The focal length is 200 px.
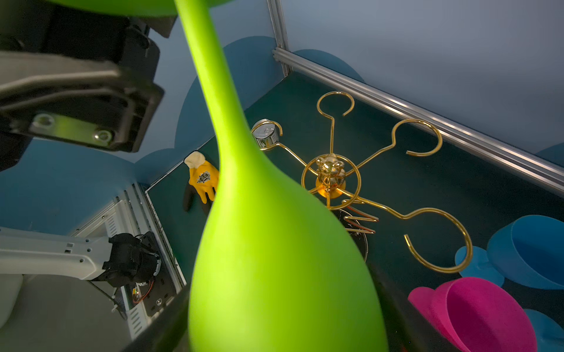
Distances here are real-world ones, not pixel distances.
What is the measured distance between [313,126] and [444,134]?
13.47 inches

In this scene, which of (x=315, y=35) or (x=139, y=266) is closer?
(x=139, y=266)

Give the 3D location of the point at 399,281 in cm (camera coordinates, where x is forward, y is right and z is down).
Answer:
(40.1, 23.4, 22.9)

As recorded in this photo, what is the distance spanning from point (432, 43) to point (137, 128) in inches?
21.82

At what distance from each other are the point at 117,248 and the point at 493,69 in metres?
0.82

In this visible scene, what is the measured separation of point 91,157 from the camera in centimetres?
58.7

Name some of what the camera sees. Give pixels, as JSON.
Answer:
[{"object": "wine glass rack", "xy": [331, 174]}]

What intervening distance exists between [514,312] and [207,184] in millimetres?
633

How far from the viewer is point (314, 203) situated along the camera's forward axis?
73mm

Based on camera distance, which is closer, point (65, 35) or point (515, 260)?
point (65, 35)

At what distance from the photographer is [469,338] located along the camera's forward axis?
27.1cm

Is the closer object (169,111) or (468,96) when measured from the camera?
(468,96)

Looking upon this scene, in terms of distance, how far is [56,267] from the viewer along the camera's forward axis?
34.2 centimetres

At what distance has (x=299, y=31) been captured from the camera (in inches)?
27.33

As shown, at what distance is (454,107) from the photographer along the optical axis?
473 mm

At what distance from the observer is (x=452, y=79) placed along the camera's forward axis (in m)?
0.44

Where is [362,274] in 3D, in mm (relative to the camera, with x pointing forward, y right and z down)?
(66, 26, 36)

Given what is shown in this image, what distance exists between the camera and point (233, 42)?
0.67m
